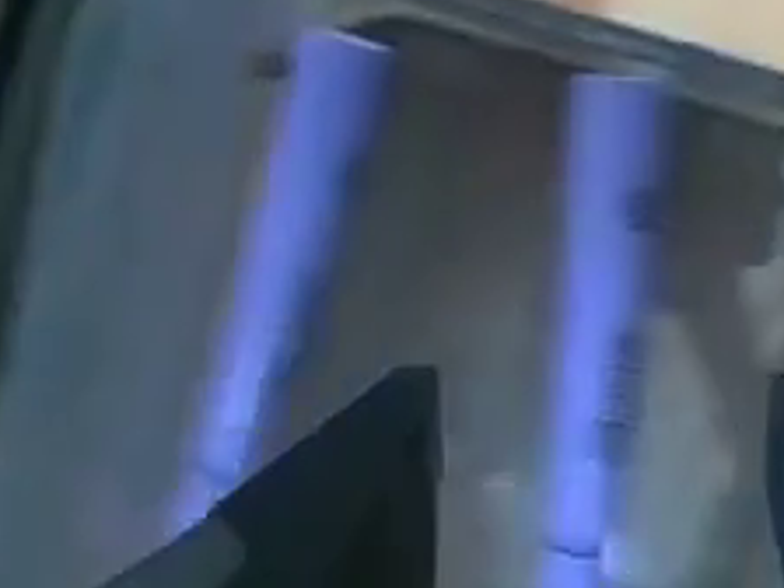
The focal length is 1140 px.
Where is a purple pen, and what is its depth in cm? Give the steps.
Pixel: (621, 103)
Edge pixels: (557, 368), (641, 374)
Size in pixels = sqrt((641 - 557)^2 + (374 - 368)^2) = 84 px
Physical size ≈ 1.7 cm
Distance = focal length * physical size / size in pixels = 1140 * 1.7 / 84 = 23.1 cm
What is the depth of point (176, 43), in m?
0.226
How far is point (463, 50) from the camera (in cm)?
22.9
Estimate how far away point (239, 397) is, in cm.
23.6
